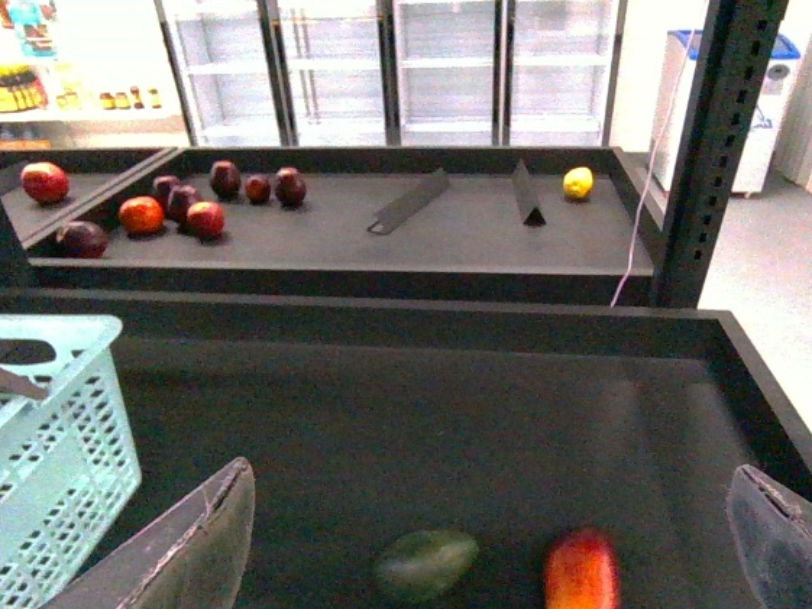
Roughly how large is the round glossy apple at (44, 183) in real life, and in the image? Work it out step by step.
True size ≈ 9.8 cm
Endpoints: (44, 162), (44, 203)
Size in pixels = 203 - 162 = 41 px
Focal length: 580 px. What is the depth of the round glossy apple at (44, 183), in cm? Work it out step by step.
Depth = focal length × true size / size in pixels = 580 × 9.8 / 41 = 138.6 cm
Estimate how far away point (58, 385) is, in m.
0.470
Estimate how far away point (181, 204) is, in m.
1.227
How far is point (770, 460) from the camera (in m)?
0.636
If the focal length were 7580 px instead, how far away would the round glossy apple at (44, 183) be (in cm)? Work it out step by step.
Depth = focal length × true size / size in pixels = 7580 × 9.8 / 41 = 1811.8 cm
